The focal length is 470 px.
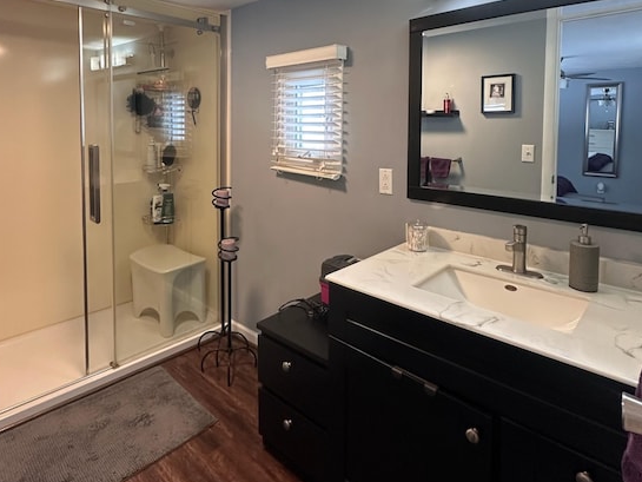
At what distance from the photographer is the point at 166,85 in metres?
2.92

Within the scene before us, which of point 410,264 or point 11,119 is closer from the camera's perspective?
point 410,264

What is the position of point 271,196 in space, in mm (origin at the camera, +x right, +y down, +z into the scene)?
(-291, -263, 2742)

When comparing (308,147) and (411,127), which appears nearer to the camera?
(411,127)

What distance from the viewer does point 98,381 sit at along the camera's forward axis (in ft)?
8.36

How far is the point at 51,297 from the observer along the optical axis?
10.3ft

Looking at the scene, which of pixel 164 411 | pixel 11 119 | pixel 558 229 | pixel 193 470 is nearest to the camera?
pixel 558 229

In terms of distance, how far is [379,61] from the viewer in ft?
6.81

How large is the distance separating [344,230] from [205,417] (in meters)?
1.16

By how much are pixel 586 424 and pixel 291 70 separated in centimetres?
204

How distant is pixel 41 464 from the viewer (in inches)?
76.8

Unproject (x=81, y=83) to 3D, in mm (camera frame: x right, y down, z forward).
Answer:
(-1330, -878, 2562)

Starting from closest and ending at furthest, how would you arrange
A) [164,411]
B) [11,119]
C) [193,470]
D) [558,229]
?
[558,229] < [193,470] < [164,411] < [11,119]

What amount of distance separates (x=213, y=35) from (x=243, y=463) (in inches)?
95.3

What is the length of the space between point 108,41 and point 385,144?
1675mm

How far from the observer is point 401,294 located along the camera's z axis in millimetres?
1479

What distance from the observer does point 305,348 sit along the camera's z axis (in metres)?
1.83

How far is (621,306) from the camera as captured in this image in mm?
1403

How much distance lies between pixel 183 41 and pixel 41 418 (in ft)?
7.33

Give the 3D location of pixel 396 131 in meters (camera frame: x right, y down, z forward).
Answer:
(0.33, -0.48, 2.06)

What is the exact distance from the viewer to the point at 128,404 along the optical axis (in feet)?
7.86

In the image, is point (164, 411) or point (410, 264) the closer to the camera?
point (410, 264)

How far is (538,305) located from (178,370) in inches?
80.0
